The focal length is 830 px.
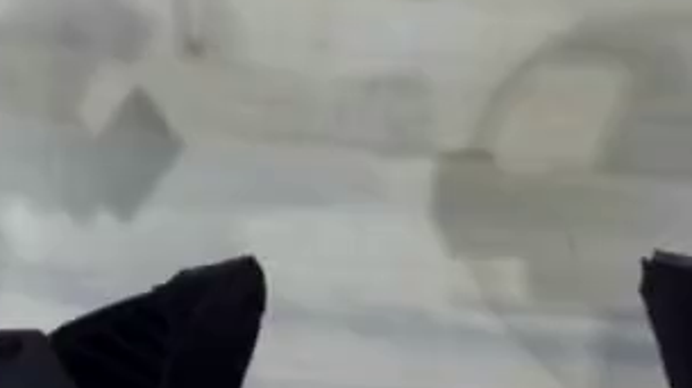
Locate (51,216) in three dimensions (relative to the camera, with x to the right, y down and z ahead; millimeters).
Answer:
(-179, 14, 538)

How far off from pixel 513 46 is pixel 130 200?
0.819 ft

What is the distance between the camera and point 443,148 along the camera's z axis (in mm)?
485

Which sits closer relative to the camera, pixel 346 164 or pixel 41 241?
pixel 346 164

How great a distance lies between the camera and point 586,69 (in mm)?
465

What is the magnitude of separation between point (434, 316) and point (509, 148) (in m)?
0.111

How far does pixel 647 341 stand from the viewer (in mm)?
472

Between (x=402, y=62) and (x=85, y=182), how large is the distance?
20.9 centimetres

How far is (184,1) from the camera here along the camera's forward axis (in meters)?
0.507

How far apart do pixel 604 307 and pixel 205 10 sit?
29.4 centimetres

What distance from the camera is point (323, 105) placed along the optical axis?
0.497 m

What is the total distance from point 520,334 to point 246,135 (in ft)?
0.667

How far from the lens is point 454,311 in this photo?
494 millimetres

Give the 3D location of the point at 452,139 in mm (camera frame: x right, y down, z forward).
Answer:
(63, -32, 484)

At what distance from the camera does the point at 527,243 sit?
48.2 cm

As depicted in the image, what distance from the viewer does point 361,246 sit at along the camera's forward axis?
50.1 centimetres

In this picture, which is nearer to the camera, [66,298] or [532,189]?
[532,189]

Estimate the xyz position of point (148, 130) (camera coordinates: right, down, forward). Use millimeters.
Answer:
(-117, -38, 519)

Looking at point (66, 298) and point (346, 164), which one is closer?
point (346, 164)

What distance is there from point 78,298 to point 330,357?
0.533 ft

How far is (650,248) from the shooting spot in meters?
0.467
